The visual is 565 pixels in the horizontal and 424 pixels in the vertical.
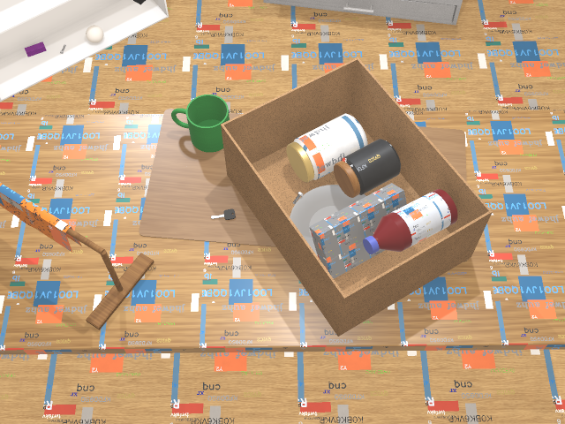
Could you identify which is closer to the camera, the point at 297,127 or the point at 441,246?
the point at 441,246

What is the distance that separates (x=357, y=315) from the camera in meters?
1.314

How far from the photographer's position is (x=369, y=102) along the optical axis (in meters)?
1.488

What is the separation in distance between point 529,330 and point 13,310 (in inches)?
36.55

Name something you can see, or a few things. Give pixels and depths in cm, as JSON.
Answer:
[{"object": "jar", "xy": [325, 147], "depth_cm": 144.3}]

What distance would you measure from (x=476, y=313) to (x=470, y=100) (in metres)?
1.591

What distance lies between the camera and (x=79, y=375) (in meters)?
2.290

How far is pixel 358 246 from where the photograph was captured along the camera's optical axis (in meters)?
1.352

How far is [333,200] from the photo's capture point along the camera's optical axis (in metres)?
1.474

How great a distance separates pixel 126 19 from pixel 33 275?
1.825 metres

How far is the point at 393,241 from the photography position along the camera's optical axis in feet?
4.277

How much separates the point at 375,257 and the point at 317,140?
0.247 meters

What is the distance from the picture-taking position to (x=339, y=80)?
1469 mm

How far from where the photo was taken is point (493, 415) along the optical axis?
7.295 feet

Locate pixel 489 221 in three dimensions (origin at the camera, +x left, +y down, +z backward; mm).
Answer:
(-399, 18, -1464)

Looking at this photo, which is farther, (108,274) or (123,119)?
(123,119)

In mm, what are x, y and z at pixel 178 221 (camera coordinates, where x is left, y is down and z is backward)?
(200, 18, -1466)
